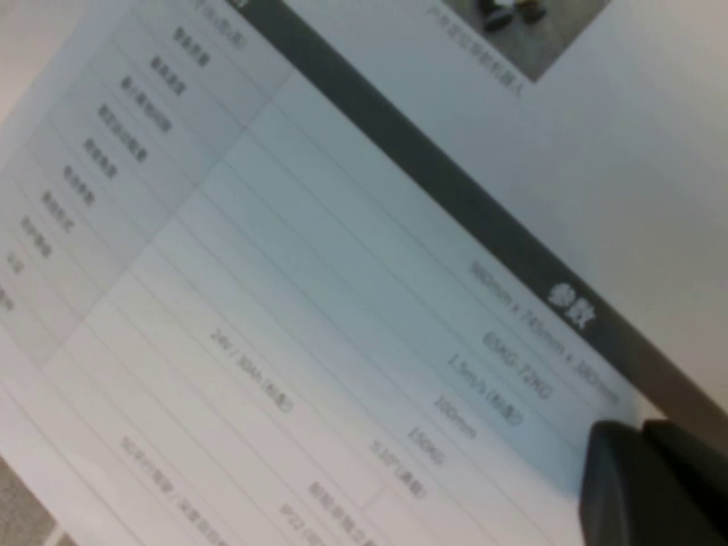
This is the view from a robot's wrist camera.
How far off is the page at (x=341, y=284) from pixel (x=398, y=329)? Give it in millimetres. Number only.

14

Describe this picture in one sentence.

A tilted, slightly blurry close-up shows a white printed sheet with a table of Chinese text and numbers under a dark header band, with part of a dark object at the lower right.

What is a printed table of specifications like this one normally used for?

It is used to look up a product's technical details, such as its dimensions, weight and speed.

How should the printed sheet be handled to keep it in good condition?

Hold it gently by the edges and keep it flat and dry so it doesn't crease or tear.

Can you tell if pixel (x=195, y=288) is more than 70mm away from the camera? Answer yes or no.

yes

